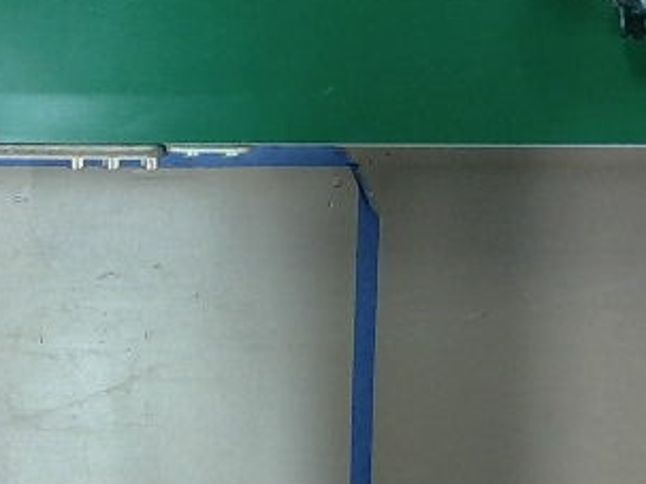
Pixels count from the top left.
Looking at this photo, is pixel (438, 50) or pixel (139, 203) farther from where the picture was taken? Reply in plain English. Farther: pixel (139, 203)
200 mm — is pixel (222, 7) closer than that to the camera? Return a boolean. false
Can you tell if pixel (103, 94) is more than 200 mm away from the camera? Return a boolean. true
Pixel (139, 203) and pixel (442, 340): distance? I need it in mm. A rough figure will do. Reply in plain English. About 153 mm apart.
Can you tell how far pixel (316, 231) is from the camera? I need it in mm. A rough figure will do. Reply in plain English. 450 mm or so.
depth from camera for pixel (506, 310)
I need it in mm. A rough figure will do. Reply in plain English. 461 mm or so.
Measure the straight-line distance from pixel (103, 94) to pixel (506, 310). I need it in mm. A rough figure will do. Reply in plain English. That's roughly 210 mm.
